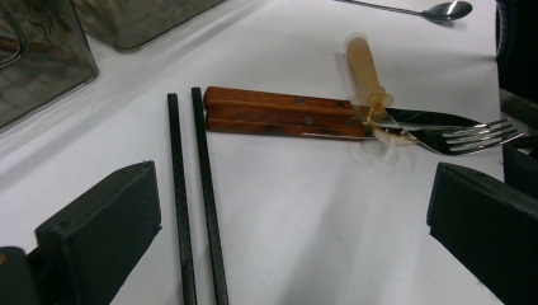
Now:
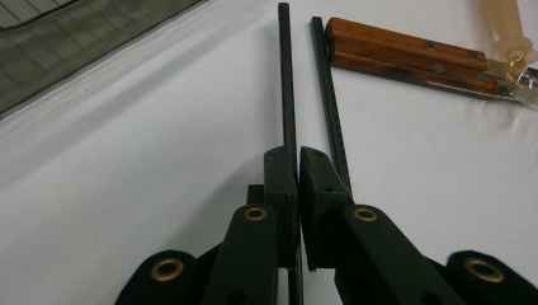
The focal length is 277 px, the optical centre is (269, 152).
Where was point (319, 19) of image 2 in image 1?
[197, 89]
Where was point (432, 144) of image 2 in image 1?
[310, 192]
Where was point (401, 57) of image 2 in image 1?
[274, 115]
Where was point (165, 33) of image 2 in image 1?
[36, 121]
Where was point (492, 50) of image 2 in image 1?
[358, 97]
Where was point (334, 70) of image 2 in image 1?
[213, 135]
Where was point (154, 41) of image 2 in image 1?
[21, 131]
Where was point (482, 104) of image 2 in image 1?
[357, 146]
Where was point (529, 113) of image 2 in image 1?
[396, 148]
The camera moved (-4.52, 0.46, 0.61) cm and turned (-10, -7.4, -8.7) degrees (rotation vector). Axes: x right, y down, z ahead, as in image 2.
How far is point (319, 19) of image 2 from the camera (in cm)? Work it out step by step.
In image 1: (197, 89)
Lens distortion: small
With the camera's turn undone = (197, 89) rotated by (10, 7.4, 8.7) degrees = (245, 30)
Shift in x = 245 − 319 = -74 px
Pixels from centre = 245 − 269 = -24 px
Depth = (focal length × move right − pixels from centre × move ahead) ÷ shift = (277 × (-4.52) − (-24) × 0.61) ÷ (-74) = (-1252.04 − (-14.64)) ÷ (-74) = -1237.4 ÷ (-74) = 16.7 cm
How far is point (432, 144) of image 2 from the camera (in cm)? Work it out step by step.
In image 1: (310, 192)
Lens distortion: small
With the camera's turn undone = (310, 192) rotated by (10, 7.4, 8.7) degrees = (344, 152)
Shift in x = 344 − 432 = -88 px
Pixels from centre = 344 − 269 = 75 px
Depth = (focal length × move right − pixels from centre × move ahead) ÷ shift = (277 × (-4.52) − 75 × 0.61) ÷ (-88) = (-1252.04 − 45.75) ÷ (-88) = -1297.79 ÷ (-88) = 14.7 cm
